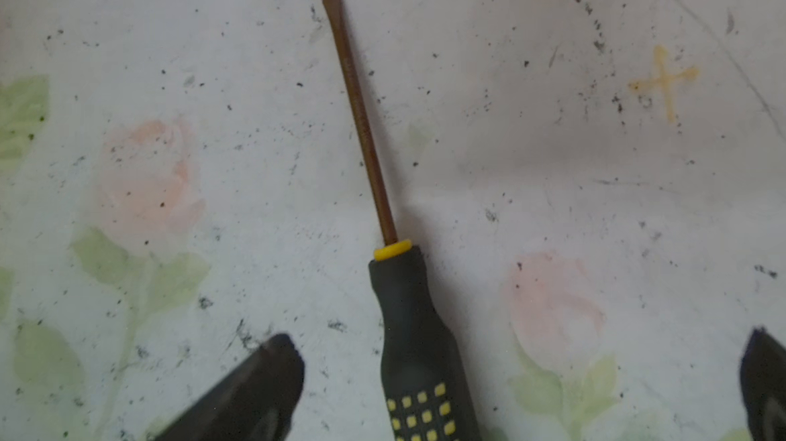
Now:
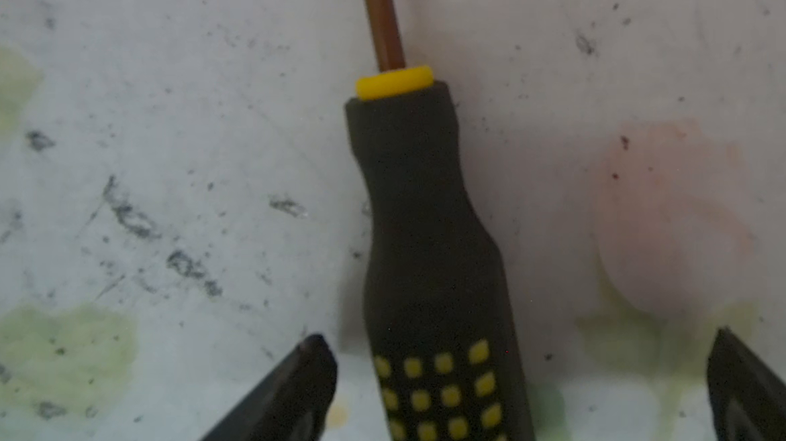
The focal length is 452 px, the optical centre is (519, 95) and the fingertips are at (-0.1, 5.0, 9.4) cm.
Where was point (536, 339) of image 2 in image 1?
[486, 397]
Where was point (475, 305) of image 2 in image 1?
[435, 360]
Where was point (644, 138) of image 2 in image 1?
[530, 262]
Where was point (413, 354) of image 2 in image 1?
[405, 393]
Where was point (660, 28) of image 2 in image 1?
[528, 202]
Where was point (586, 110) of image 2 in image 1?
[496, 250]
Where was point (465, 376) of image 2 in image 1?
[433, 404]
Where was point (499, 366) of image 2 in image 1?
[453, 399]
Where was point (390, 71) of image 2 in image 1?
[391, 244]
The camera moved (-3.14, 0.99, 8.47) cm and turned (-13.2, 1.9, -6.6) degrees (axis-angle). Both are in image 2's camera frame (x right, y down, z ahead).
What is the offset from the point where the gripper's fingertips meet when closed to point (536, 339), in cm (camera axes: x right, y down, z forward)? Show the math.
Match in image 1: (486, 397)
Lens distortion: small
With the camera's turn undone = (486, 397) rotated by (13.2, -1.9, 6.6) degrees = (450, 260)
Parallax in x = 450 - 536 = -86 px
Pixels from centre = 450 - 519 = -69 px
Depth = (focal length * move right - pixels from centre * move ahead) / parallax = (452 * (-3.14) - (-69) * 8.47) / (-86) = (-1419.28 - (-584.43)) / (-86) = -834.85 / (-86) = 9.7 cm
Right of the camera ≈ 0.4 cm
Down from the camera ≈ 4.9 cm
Offset = (right, down, depth) - fingertips = (0.4, 4.9, 9.7) - (-0.1, 5.0, 9.4) = (0.5, -0.1, 0.3) cm
Between the fingers? yes
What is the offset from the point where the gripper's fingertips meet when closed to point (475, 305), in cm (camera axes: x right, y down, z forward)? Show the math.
Match in image 1: (435, 360)
Lens distortion: small, but non-square pixels can throw off triangulation
Estimated depth ≈ 7.9 cm
Right of the camera ≈ -0.8 cm
Down from the camera ≈ 3.4 cm
Offset = (right, down, depth) - fingertips = (-0.8, 3.4, 7.9) - (-0.1, 5.0, 9.4) = (-0.7, -1.6, -1.5) cm
Between the fingers? no
